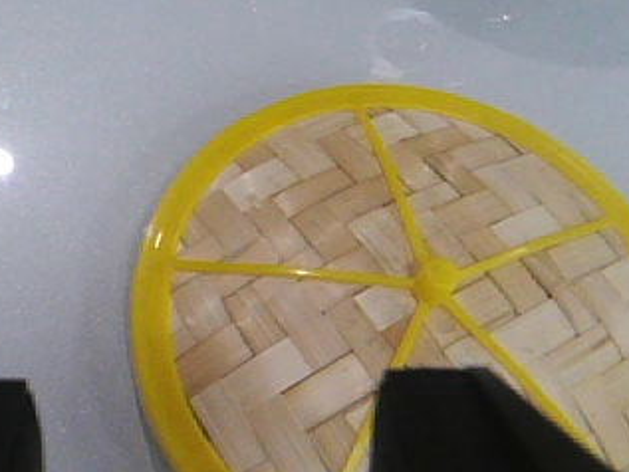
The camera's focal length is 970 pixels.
sensor-to-pixel (215, 100) distance ... 44.4 cm.
direct distance pixel (282, 431)–pixel (247, 90) ... 17.4 cm.
further back: pixel (282, 431) or pixel (457, 469) ... Pixel (282, 431).
pixel (215, 100) distance from pixel (88, 284) ... 10.9 cm.
farther object (pixel (88, 284) | pixel (247, 90)) ... Pixel (247, 90).
camera range to pixel (16, 375) ... 36.5 cm.
